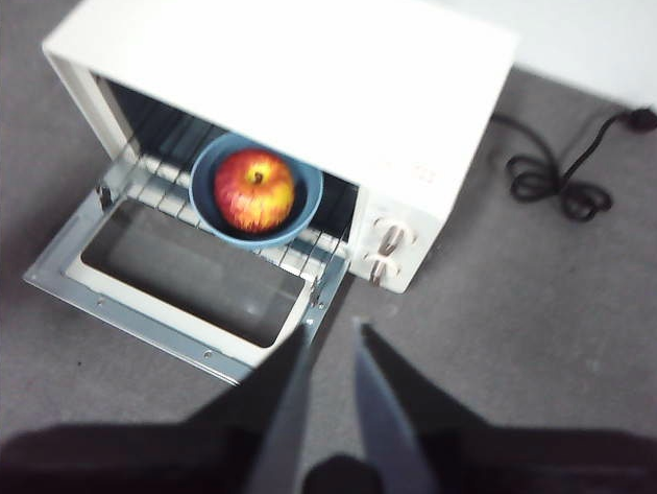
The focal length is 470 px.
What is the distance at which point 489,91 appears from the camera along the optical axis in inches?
15.76

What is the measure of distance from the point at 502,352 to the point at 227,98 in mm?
387

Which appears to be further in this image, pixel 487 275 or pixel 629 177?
pixel 629 177

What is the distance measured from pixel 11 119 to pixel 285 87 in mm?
428

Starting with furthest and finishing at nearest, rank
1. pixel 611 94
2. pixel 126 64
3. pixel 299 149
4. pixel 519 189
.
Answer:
pixel 611 94 → pixel 519 189 → pixel 126 64 → pixel 299 149

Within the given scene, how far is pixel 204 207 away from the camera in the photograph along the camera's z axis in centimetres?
42.6

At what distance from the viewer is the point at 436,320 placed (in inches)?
20.92

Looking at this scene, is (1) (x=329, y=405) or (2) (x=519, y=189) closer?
(1) (x=329, y=405)

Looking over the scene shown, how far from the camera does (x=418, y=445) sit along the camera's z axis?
7.2 centimetres

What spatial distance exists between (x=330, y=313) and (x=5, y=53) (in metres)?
0.572

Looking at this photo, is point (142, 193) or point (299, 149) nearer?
point (299, 149)

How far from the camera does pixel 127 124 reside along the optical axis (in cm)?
48.3

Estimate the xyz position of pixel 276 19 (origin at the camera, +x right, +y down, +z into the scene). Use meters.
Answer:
(-0.046, -0.201, 0.417)

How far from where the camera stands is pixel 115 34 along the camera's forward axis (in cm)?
39.8

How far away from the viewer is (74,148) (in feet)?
1.947

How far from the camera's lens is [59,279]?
1.560 ft

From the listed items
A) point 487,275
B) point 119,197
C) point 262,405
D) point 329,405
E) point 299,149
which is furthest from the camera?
point 487,275

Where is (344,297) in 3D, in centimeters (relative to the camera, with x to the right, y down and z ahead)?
(1.9, 5.7, 53.8)

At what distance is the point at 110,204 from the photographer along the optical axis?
0.516m

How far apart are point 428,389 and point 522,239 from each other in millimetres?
538

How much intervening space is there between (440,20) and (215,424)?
1.452 ft

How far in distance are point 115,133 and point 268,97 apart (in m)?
0.204

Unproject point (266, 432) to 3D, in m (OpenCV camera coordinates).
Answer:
(-0.010, 0.030, 0.077)
